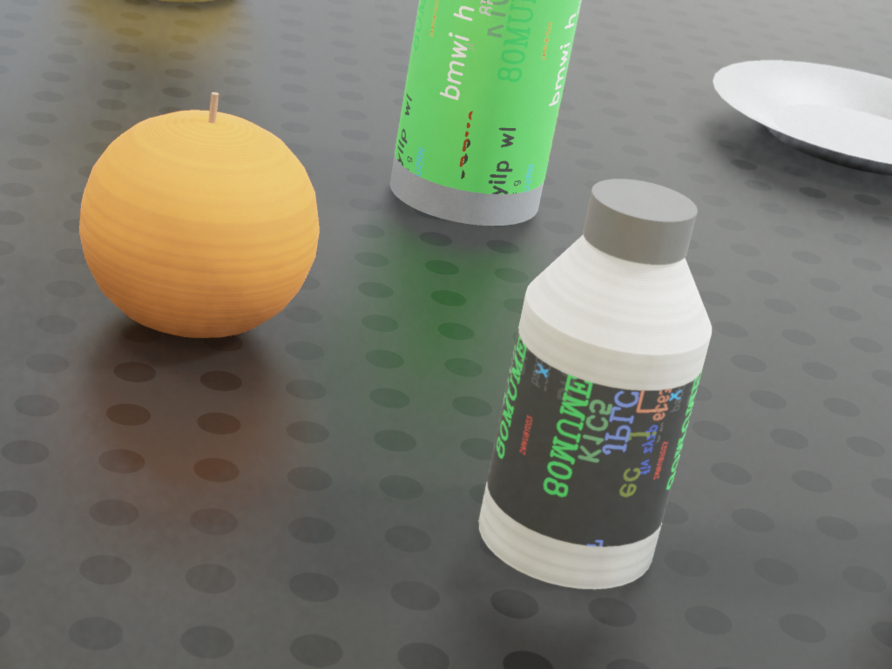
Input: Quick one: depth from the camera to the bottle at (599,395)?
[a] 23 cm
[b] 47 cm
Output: b
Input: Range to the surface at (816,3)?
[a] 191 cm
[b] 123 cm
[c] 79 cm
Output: b
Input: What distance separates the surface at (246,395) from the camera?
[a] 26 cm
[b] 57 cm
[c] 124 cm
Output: b
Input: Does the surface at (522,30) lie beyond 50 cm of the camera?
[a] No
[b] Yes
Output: b
